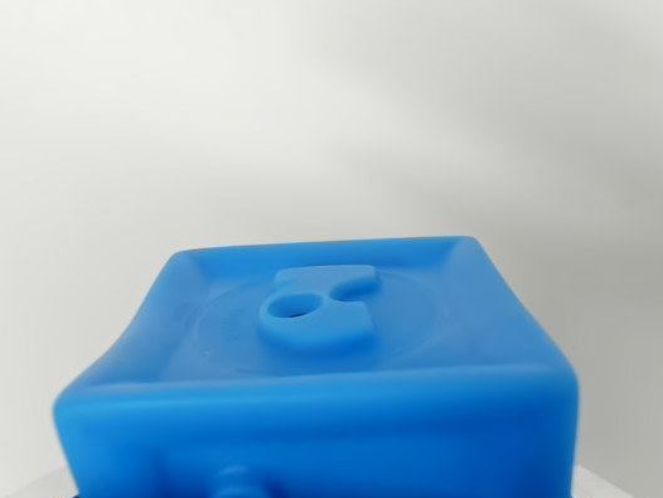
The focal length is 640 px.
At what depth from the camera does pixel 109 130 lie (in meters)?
0.245

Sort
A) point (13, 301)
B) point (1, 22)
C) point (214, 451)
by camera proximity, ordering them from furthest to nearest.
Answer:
point (13, 301) → point (1, 22) → point (214, 451)

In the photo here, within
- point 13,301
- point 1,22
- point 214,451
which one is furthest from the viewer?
point 13,301

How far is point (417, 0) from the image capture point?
233mm

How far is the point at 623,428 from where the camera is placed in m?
0.281

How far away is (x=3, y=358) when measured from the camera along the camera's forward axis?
27.1 centimetres

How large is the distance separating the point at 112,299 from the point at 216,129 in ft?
0.272

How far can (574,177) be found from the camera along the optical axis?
251 millimetres

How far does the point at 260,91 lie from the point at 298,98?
14mm

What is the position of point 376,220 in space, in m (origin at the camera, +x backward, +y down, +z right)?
(-0.255, -0.012, 0.018)

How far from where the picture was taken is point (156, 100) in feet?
0.795

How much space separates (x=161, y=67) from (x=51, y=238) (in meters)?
0.082

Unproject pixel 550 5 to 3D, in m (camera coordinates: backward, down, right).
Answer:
(-0.234, -0.089, 0.080)

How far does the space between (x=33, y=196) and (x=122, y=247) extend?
0.127 feet

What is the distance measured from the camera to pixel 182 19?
235 millimetres

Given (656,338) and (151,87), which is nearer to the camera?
(151,87)

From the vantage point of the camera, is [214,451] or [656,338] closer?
[214,451]

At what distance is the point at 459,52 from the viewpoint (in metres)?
0.238

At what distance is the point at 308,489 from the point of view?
77 mm

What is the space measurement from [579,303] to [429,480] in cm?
20.9

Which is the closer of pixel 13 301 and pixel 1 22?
pixel 1 22

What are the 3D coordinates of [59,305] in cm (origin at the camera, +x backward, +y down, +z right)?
(-26.5, 2.3, -11.2)

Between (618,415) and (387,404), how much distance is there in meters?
0.245
